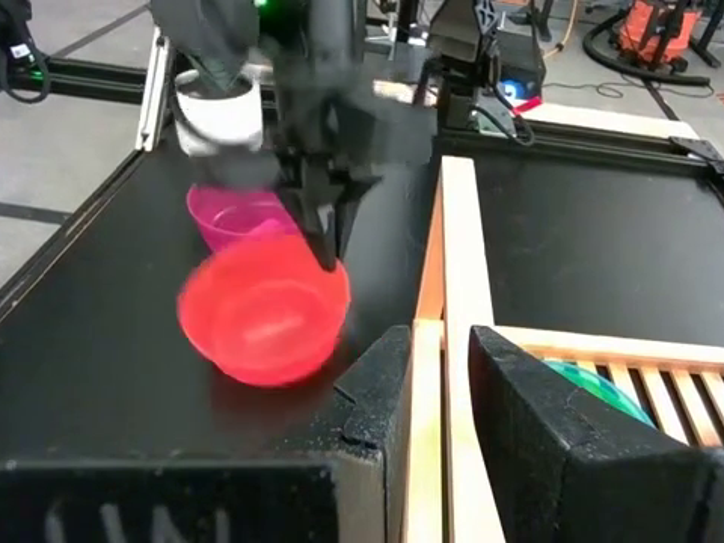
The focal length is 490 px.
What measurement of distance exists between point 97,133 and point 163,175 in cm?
254.4

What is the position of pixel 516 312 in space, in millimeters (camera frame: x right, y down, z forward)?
(139, 37, 433)

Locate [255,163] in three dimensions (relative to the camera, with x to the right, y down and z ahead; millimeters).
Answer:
(-61, -63, 295)

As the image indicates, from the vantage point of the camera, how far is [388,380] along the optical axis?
0.256ft

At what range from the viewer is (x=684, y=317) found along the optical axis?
43.6 cm

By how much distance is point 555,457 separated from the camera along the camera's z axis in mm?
60

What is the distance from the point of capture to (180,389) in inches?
14.46

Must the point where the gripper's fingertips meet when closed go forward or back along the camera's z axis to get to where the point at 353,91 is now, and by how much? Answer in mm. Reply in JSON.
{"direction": "forward", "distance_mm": 201}

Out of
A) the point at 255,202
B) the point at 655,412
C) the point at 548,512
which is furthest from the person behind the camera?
the point at 255,202

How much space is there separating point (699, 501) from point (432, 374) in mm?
316

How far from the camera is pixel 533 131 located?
0.68 meters

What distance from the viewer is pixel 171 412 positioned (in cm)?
35.2

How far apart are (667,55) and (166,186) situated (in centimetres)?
443.5

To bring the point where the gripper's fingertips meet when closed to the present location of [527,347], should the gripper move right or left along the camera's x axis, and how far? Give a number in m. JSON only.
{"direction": "right", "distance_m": 0.114}

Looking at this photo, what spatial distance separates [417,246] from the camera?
0.50 metres

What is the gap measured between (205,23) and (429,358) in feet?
0.82

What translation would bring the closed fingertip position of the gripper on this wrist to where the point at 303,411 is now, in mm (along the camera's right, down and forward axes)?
(-61, 81, 249)

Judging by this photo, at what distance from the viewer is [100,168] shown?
249.6cm

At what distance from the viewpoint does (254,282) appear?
419 millimetres

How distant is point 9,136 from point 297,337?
298.0 centimetres

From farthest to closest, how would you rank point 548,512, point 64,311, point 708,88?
point 708,88 > point 64,311 > point 548,512

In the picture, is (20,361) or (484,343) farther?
(20,361)

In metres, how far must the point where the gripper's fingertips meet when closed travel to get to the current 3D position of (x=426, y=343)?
0.27

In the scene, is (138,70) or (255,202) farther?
(138,70)

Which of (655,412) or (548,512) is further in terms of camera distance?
(655,412)

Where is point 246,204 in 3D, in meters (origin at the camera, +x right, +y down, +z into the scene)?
(-0.121, -0.071, 0.536)

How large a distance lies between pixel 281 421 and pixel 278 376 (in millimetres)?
31
